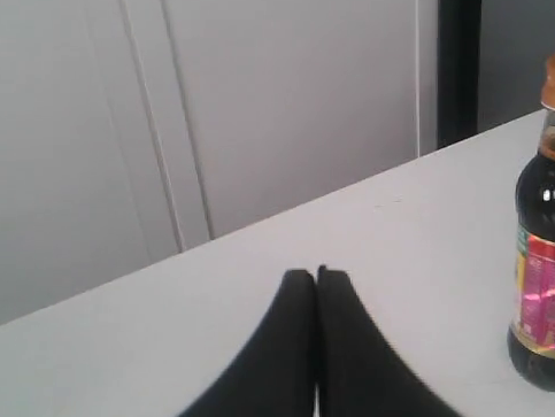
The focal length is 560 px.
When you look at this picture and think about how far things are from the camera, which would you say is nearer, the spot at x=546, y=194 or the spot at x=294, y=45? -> The spot at x=546, y=194, it seems.
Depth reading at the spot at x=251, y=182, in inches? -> 41.9 inches or so.
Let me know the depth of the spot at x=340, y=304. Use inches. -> About 4.0 inches from the camera.
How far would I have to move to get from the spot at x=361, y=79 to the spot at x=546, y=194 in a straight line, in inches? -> It comes to 30.2 inches.
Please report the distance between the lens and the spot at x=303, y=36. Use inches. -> The depth is 39.0 inches.
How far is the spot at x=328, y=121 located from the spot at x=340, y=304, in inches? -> Estimated: 39.4 inches.
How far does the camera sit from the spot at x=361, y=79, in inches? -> I'd say 42.2 inches.
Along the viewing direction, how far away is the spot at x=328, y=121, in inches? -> Around 42.5 inches.
